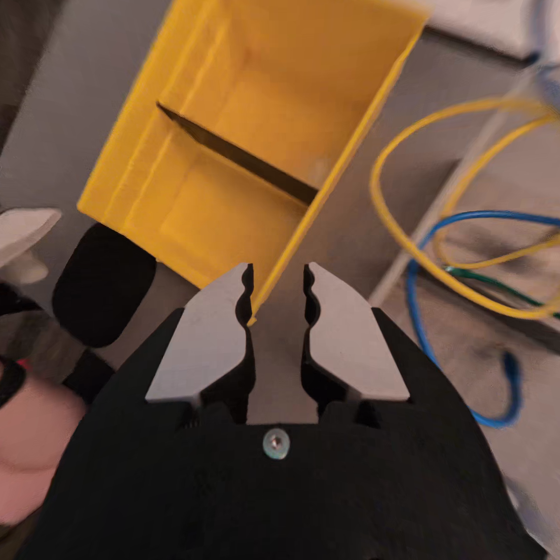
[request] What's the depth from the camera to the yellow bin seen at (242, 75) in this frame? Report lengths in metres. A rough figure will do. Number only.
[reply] 0.31
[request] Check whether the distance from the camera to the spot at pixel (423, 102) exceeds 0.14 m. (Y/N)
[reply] Y
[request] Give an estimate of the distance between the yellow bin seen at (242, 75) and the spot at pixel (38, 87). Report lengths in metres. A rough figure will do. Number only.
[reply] 0.36
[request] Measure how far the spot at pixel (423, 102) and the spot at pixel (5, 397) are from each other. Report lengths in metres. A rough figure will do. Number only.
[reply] 0.53
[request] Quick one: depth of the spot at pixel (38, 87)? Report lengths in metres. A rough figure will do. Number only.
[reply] 0.38
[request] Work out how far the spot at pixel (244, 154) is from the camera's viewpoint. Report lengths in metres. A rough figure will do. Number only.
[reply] 0.24
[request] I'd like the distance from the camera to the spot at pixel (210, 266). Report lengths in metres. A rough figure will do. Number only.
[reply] 0.32
